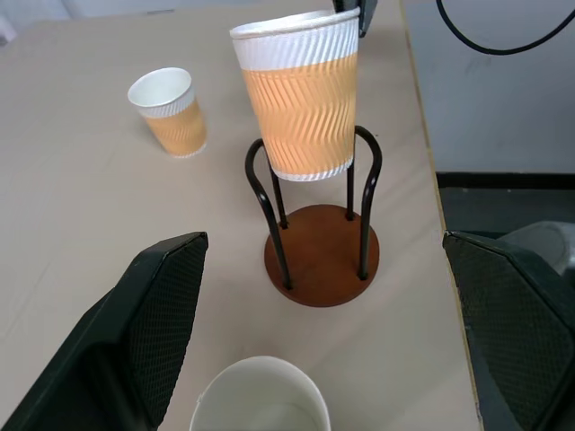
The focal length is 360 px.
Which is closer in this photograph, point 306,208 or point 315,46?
point 315,46

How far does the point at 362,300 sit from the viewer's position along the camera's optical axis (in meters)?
0.29

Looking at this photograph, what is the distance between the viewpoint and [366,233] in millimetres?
248

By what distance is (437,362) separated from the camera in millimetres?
260

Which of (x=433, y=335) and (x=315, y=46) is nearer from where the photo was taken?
(x=315, y=46)

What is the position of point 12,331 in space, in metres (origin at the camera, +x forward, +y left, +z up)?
(0.326, 0.258, -0.108)

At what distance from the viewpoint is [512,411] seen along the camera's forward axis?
0.236ft

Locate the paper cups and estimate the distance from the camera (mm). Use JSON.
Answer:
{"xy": [302, 103], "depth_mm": 191}

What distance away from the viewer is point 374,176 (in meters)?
0.22

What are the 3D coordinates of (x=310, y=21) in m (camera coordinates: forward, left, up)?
(0.167, -0.011, 0.093)

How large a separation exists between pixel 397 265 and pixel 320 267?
67 mm

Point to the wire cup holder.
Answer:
(321, 253)

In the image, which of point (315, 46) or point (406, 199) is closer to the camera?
point (315, 46)

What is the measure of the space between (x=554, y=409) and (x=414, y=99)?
0.42 meters

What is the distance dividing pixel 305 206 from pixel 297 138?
0.16m

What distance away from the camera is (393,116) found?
417 mm

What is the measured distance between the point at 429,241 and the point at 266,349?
0.558 ft

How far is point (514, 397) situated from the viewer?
0.235ft

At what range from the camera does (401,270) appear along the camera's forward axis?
30.5 cm
